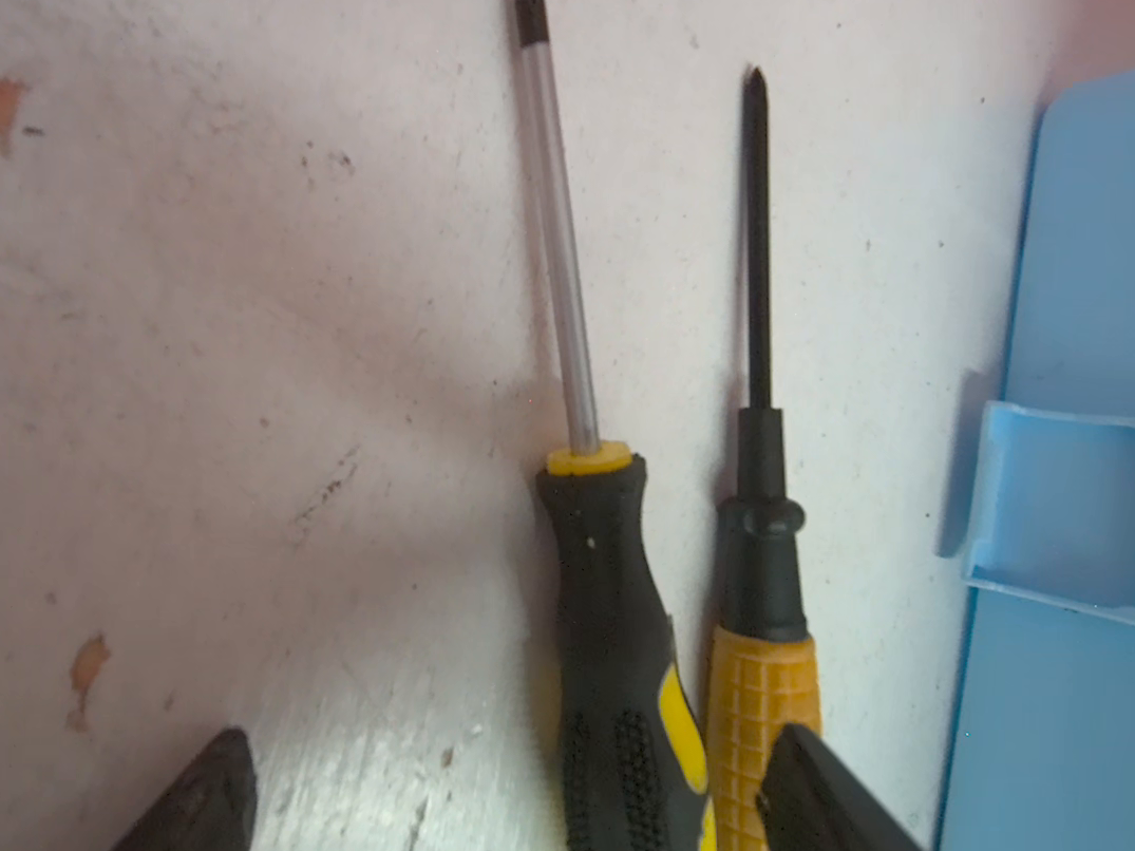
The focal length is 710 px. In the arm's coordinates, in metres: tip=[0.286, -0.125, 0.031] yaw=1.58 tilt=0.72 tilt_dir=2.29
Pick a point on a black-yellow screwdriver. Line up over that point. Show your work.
Black-yellow screwdriver: pixel (636, 772)
Spot straight below the gripper: (420, 708)
Gap right in the picture ~ 0.027 m
Gap up in the picture ~ -0.008 m
Picture right, in the arm's axes = (cos(yaw), sin(yaw)) = (cos(1.58), sin(1.58)) = (-0.009, 1.000)
Picture up, in the arm's axes = (-sin(yaw), cos(yaw)) = (-1.000, -0.009)
Move = gap right * picture right + gap up * picture up = 0.027 * (-0.009, 1.000) + (-0.008) * (-1.000, -0.009) = (0.008, 0.027) m
New position = tip + move = (0.286, -0.125) + (0.008, 0.027) = (0.294, -0.098) m
Length of the move = sqrt(0.008**2 + 0.027**2) = 0.028 m
Lined up already (within 0.02 m)? 0.028 >= 0.02, so no
